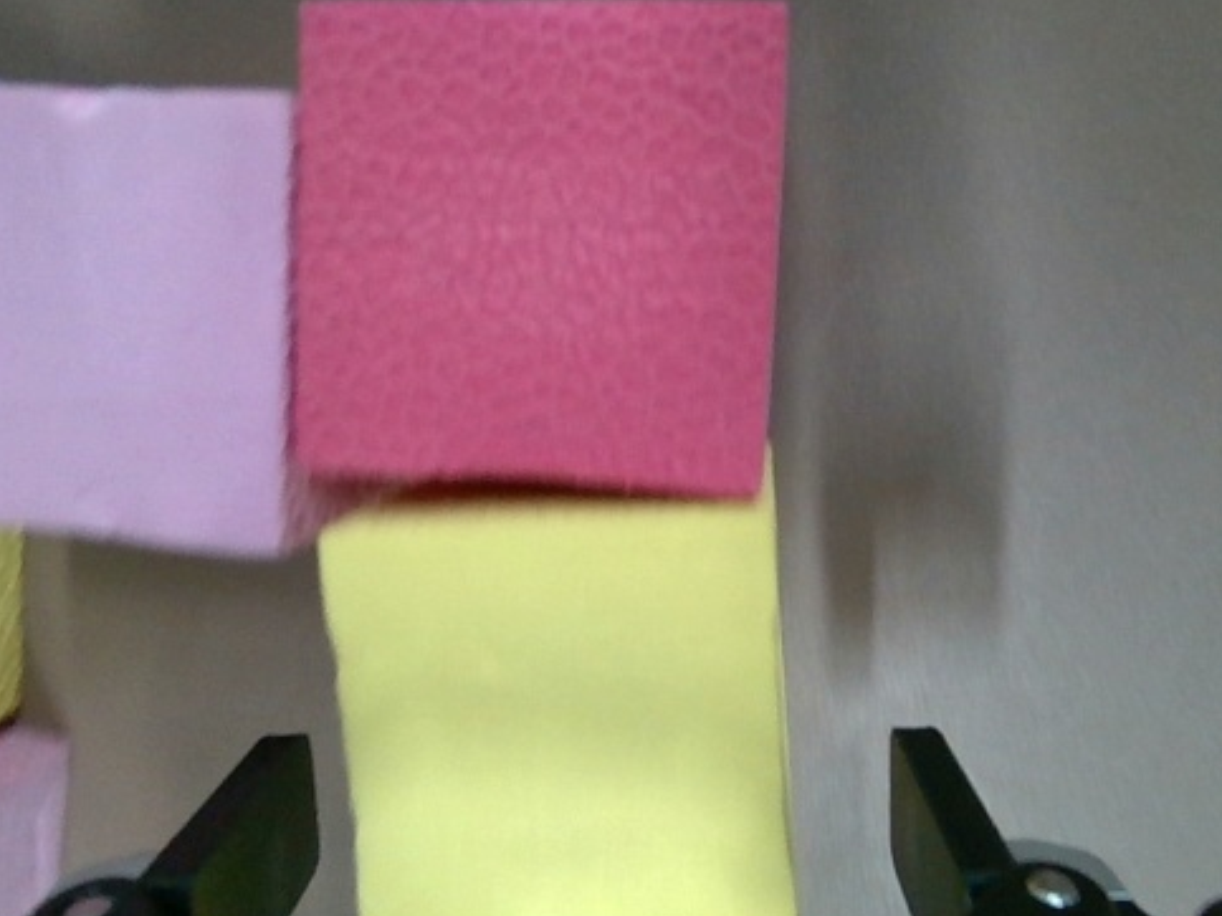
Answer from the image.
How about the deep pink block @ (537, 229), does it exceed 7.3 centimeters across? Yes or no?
no
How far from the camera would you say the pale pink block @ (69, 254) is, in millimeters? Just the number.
113
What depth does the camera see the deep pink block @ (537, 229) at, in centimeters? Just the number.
11.3
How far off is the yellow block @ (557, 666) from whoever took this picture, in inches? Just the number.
4.7
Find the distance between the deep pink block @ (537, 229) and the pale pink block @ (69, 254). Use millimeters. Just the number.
54
